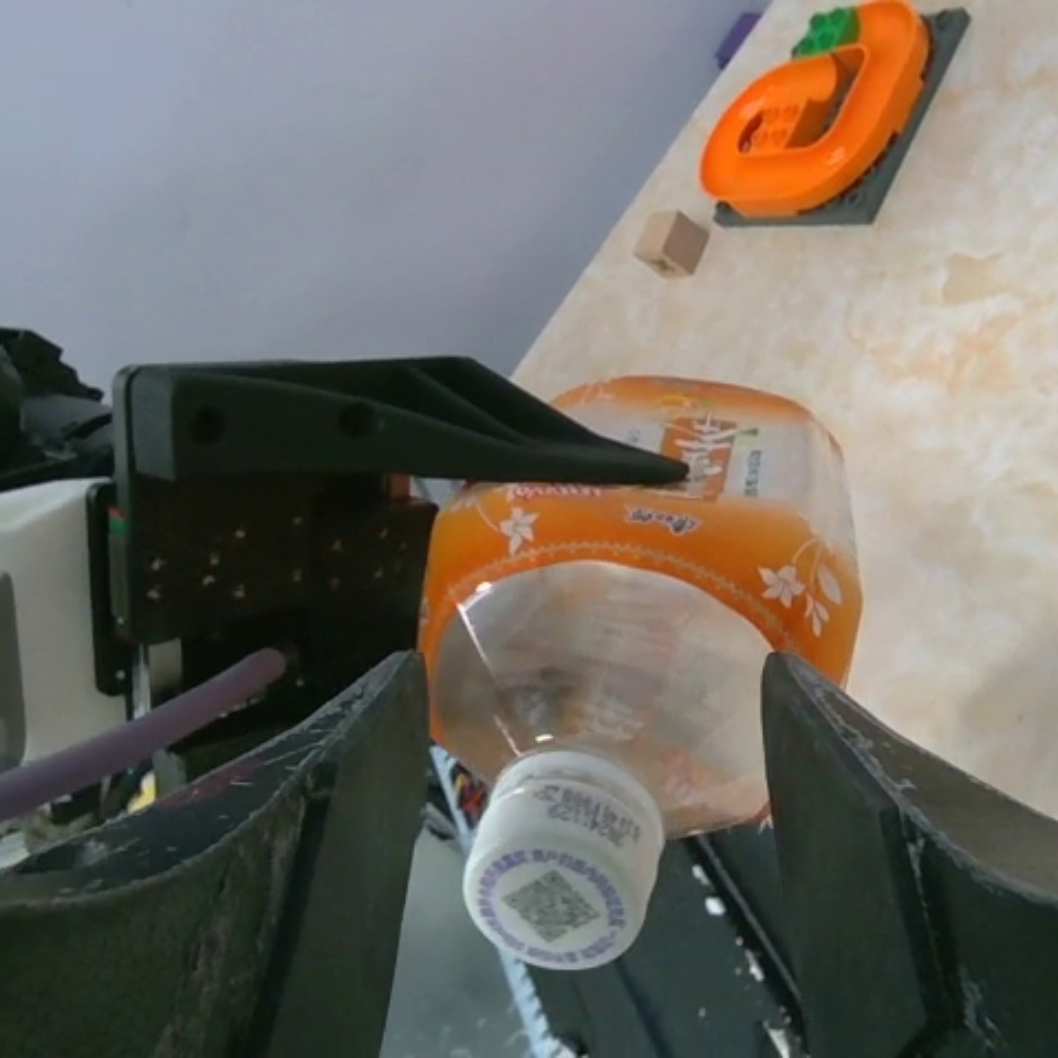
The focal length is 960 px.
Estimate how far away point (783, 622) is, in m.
0.188
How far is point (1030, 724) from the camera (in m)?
0.347
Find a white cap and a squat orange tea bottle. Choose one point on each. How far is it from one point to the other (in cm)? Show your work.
White cap: pixel (571, 836), depth ≈ 14.9 cm
Squat orange tea bottle: pixel (618, 596), depth ≈ 18.8 cm
Offset in the image plane ≈ 3.6 cm
Depth offset = 18.8 - 14.9 = 3.9 cm
Straight-line distance = sqrt(offset in the image plane^2 + depth offset^2) = sqrt(3.6^2 + 3.9^2) = 5.3 cm
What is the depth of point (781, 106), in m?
0.559
